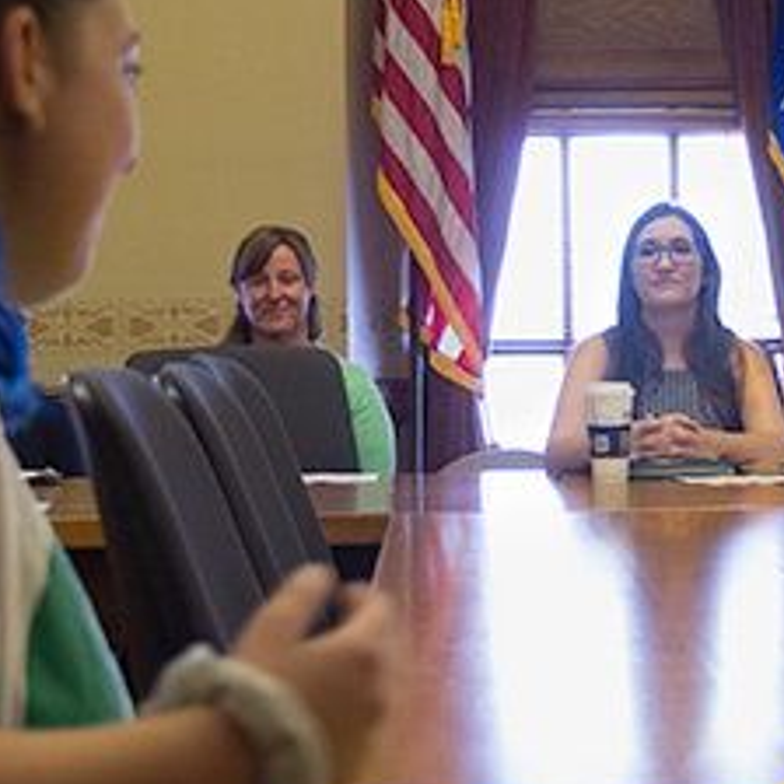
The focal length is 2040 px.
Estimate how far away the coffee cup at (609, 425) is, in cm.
388.7
